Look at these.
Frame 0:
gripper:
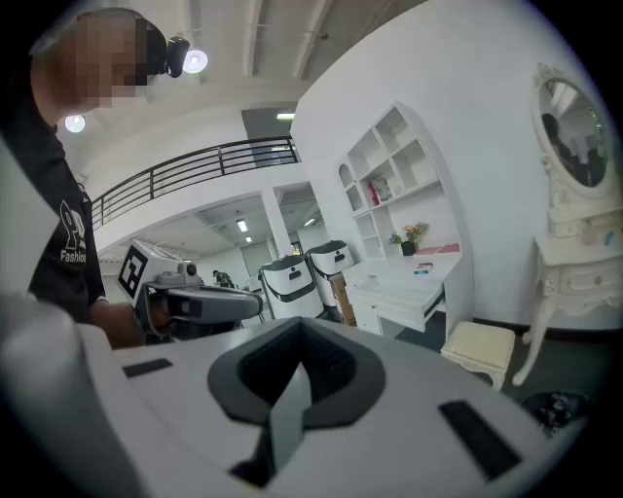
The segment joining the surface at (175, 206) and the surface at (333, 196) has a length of 2.77 m.
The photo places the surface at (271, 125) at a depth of 3.08 m.
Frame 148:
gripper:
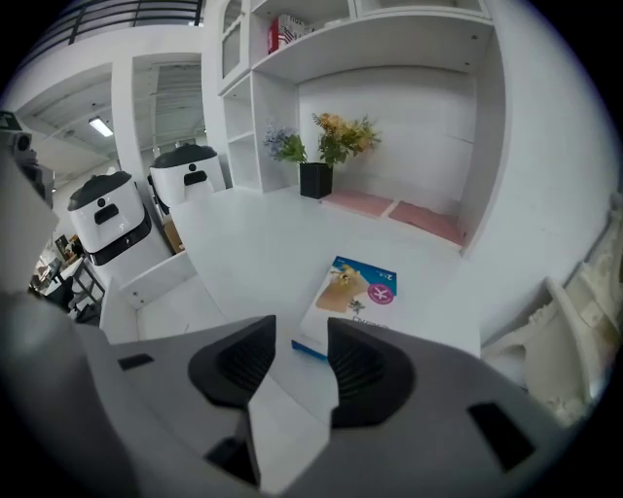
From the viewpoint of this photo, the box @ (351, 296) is 0.16 m away.
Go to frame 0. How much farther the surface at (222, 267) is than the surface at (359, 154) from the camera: 4.10 m.
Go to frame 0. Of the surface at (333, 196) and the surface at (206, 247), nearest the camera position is the surface at (333, 196).
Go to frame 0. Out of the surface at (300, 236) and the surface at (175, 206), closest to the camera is the surface at (175, 206).
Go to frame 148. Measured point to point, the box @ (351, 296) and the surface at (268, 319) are 0.10 m apart.
